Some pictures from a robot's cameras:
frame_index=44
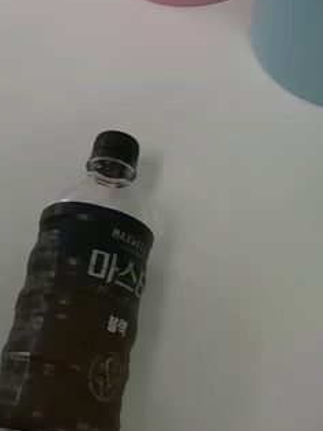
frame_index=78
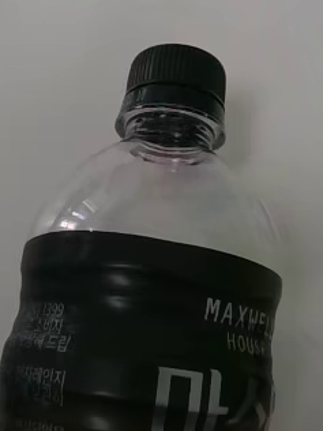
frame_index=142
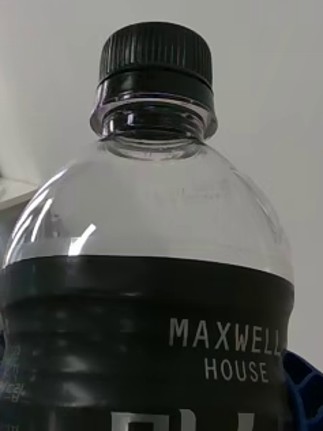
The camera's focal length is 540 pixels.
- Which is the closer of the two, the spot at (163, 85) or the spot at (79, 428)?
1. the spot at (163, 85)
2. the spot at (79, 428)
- 2. the spot at (79, 428)
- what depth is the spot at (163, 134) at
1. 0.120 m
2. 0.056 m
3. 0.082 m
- 1. 0.120 m
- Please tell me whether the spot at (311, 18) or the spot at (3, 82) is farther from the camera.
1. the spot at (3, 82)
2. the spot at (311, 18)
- 1. the spot at (3, 82)
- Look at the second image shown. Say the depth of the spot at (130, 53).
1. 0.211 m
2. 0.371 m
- 1. 0.211 m
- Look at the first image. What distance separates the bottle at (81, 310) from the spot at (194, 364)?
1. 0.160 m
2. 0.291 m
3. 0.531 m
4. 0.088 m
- 4. 0.088 m
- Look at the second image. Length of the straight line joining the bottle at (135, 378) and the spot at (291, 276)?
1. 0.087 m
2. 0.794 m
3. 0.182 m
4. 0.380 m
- 1. 0.087 m
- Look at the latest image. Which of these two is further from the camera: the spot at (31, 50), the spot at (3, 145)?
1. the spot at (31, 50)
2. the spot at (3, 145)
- 2. the spot at (3, 145)
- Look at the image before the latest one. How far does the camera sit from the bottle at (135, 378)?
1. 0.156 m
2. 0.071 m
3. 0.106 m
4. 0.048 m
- 3. 0.106 m
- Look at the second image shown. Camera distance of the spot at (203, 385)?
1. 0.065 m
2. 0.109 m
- 2. 0.109 m
